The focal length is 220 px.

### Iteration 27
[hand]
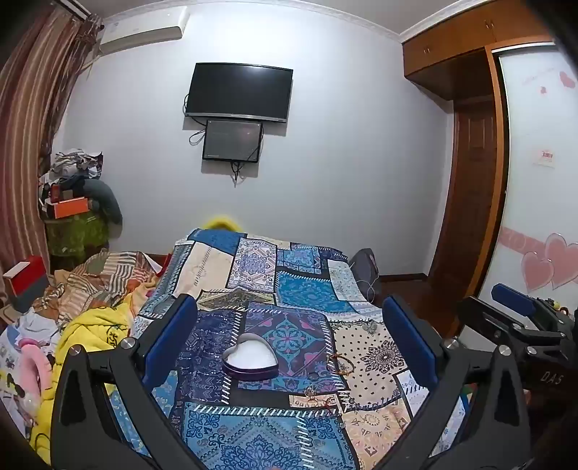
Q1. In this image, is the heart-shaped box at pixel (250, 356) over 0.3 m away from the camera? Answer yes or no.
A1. yes


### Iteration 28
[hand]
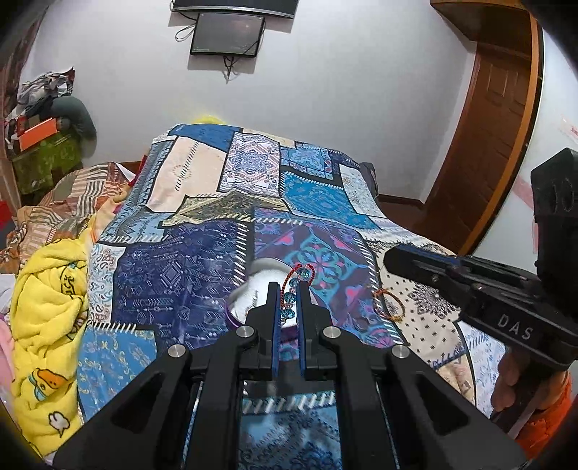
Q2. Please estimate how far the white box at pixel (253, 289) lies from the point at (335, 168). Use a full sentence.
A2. The distance from the white box at pixel (253, 289) to the point at (335, 168) is 0.64 m.


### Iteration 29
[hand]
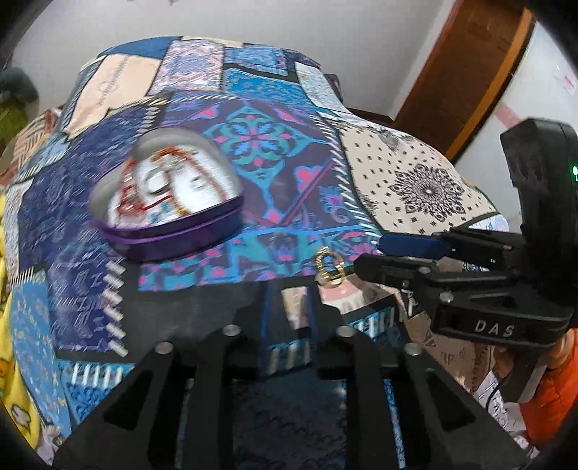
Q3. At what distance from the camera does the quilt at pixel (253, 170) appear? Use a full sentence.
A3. The range from the camera to the quilt at pixel (253, 170) is 0.18 m.

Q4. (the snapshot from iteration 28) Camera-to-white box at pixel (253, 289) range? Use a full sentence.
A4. The distance from the camera to the white box at pixel (253, 289) is 0.24 m.

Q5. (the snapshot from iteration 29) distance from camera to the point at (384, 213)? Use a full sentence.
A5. The point at (384, 213) lies at roughly 0.21 m from the camera.

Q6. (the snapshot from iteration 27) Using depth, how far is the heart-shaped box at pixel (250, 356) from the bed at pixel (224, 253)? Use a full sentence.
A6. The heart-shaped box at pixel (250, 356) and the bed at pixel (224, 253) sit about 0.54 m from each other.

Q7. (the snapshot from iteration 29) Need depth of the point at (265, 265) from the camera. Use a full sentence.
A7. From where the picture was taken, the point at (265, 265) is about 0.14 m away.

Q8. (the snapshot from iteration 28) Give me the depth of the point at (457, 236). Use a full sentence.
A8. The distance between the lens and the point at (457, 236) is 1.57 m.

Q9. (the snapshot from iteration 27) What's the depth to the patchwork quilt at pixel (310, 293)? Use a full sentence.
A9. The distance between the lens and the patchwork quilt at pixel (310, 293) is 0.77 m.

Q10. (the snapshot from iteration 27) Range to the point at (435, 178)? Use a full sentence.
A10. The depth of the point at (435, 178) is 1.83 m.

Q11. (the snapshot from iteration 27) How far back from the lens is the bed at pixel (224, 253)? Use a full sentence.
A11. The bed at pixel (224, 253) sits 0.84 m from the camera.

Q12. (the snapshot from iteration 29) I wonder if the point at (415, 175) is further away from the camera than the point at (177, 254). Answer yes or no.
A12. yes

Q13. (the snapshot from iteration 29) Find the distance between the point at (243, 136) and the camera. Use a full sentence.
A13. From where the picture was taken, the point at (243, 136) is about 0.19 m away.

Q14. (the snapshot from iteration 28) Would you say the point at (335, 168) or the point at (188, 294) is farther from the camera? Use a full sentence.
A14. Between the point at (188, 294) and the point at (335, 168), the one that lies farther from the camera is the point at (335, 168).

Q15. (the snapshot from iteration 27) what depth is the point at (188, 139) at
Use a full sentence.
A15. By my estimate, the point at (188, 139) is 1.37 m from the camera.

